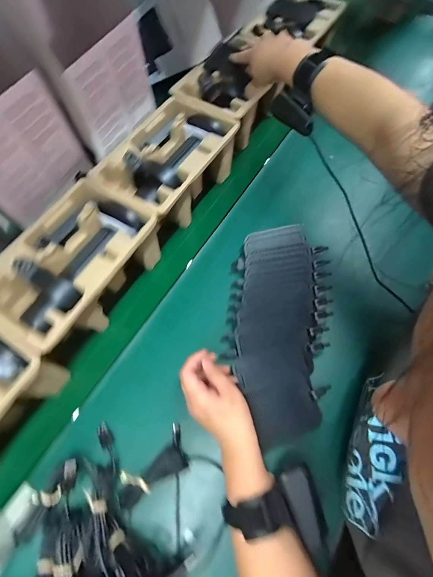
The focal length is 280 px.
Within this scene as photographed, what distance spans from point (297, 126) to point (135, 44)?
0.27 meters

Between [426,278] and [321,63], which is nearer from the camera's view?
[321,63]

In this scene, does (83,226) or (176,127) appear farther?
(176,127)

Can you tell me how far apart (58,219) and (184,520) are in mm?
426

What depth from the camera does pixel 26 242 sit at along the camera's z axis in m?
0.39

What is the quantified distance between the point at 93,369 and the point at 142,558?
236mm

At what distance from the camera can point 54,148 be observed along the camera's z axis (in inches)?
16.10

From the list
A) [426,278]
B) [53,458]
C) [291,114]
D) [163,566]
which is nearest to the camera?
[163,566]

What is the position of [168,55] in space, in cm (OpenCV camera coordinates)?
(-9.8, -47.4, 57.3)

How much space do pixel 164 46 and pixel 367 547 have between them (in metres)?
0.82

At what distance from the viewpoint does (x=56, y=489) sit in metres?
0.33

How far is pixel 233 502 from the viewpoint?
29.7 centimetres

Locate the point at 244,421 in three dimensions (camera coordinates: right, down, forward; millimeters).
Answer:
(32, 154, 324)

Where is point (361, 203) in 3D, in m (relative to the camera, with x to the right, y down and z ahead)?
(0.237, -0.139, 0.460)

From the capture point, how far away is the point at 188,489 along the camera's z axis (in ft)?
1.15

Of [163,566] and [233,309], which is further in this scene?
[233,309]

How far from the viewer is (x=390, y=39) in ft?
2.29

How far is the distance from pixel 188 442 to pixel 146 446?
2.47 inches

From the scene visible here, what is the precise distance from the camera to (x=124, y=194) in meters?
0.41

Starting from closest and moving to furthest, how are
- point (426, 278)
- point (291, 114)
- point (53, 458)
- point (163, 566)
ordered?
1. point (163, 566)
2. point (53, 458)
3. point (291, 114)
4. point (426, 278)

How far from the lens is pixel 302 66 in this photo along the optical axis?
1.301 feet

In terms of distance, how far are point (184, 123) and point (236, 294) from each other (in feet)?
1.04

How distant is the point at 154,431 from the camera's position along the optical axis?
425 mm
